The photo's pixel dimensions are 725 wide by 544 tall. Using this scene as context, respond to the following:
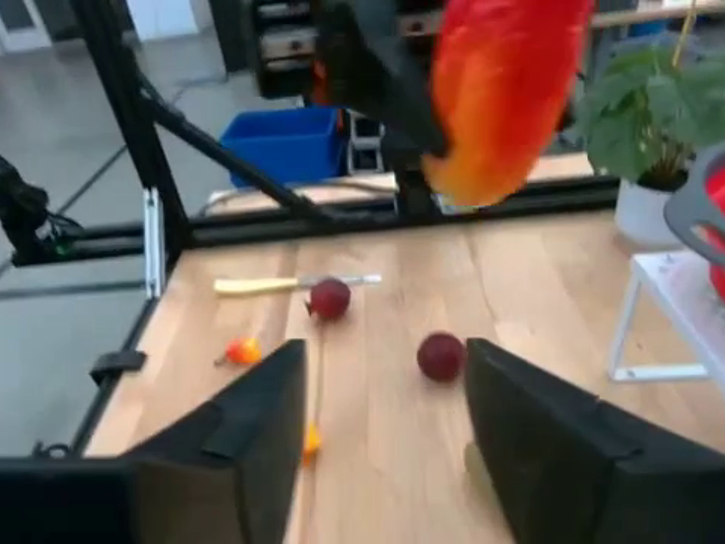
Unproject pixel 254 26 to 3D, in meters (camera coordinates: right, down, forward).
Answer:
(-0.048, -0.109, 0.213)

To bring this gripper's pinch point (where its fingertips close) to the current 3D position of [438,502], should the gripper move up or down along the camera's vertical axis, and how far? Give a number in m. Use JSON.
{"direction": "down", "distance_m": 0.164}

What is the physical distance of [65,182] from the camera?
2.897 meters

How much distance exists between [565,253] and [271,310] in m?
0.380

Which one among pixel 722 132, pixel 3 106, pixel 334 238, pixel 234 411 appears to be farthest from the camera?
pixel 3 106

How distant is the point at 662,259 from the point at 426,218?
0.356 metres

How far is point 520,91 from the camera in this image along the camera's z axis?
17.5 centimetres

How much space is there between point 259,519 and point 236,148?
7.844 feet

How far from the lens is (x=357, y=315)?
57.7 cm

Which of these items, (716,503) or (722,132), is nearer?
(716,503)

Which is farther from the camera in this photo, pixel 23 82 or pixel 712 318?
pixel 23 82

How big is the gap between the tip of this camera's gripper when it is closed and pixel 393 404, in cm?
37.6

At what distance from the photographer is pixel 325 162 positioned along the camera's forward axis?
217.1 centimetres

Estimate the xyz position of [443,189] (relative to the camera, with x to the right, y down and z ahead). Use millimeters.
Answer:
(35, -36, 215)

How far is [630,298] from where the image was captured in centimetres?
41.1

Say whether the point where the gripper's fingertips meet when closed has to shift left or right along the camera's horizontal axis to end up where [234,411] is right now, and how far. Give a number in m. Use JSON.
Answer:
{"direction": "left", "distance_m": 0.023}

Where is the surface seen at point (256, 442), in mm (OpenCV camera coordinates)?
(-14, 23, 64)

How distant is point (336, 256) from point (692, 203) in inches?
17.51

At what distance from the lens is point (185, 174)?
9.155 ft

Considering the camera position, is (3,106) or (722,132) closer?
(722,132)

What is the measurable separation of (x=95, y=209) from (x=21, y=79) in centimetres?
330.8

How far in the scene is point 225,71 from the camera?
4216 mm

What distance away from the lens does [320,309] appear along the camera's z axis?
0.557 meters

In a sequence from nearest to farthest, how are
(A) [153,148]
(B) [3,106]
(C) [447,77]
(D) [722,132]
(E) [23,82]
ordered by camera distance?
1. (C) [447,77]
2. (D) [722,132]
3. (A) [153,148]
4. (B) [3,106]
5. (E) [23,82]

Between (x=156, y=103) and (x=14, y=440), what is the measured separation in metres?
1.385

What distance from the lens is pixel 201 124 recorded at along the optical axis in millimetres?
3305

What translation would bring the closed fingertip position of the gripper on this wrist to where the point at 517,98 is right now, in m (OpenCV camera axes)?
(0.051, -0.081, 0.067)
